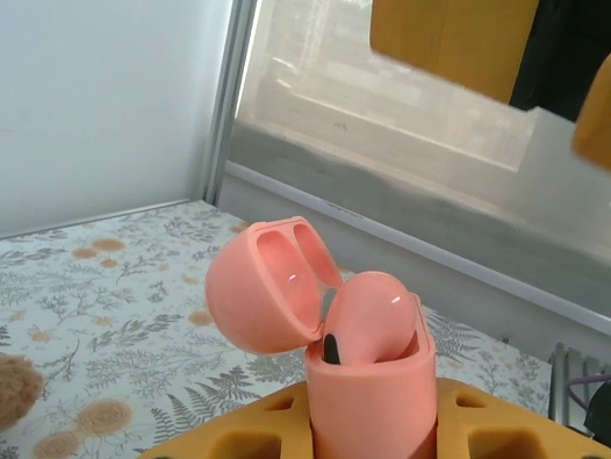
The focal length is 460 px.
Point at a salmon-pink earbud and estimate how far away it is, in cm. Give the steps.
Pixel: (369, 322)
Edges: (326, 318), (415, 318)
Apparent size = 415 - 326 = 89 px
True size ~ 1.4 cm
Depth = focal length * true size / apparent size = 460 * 1.4 / 89 = 7.2 cm
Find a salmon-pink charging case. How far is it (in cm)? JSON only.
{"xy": [373, 403], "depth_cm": 6.5}
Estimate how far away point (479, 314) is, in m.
0.85
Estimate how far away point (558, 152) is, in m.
0.75
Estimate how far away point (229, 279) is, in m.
0.07
